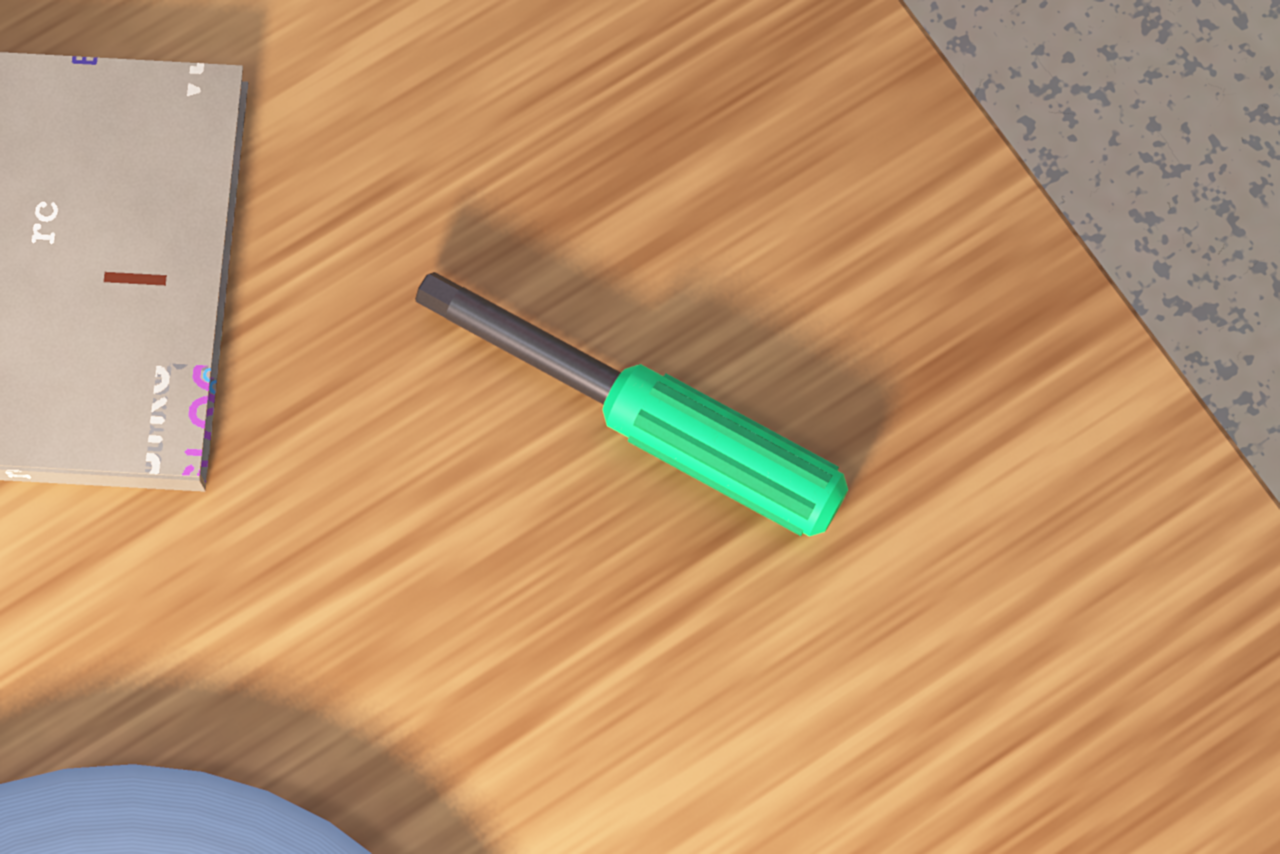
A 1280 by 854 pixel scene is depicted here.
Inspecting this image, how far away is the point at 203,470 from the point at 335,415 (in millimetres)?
38

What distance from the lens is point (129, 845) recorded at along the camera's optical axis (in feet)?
2.190

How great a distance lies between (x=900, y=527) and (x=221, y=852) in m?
0.198

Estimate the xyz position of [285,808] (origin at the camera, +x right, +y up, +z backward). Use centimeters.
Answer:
(-9.0, -9.6, -66.5)

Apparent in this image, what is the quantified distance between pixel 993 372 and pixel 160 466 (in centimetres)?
22.6

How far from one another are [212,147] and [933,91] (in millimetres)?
202

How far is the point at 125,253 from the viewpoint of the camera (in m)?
0.714

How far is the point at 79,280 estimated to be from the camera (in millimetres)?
711

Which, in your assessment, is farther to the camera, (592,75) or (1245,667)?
(592,75)

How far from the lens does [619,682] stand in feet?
2.277

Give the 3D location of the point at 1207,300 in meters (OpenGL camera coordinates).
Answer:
(0.310, 0.069, -1.438)

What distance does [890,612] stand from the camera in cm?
70.0

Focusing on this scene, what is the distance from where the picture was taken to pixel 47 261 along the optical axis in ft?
2.339

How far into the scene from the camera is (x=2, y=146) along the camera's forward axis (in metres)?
0.722

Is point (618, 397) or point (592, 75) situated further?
point (592, 75)

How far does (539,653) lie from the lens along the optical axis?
696 mm
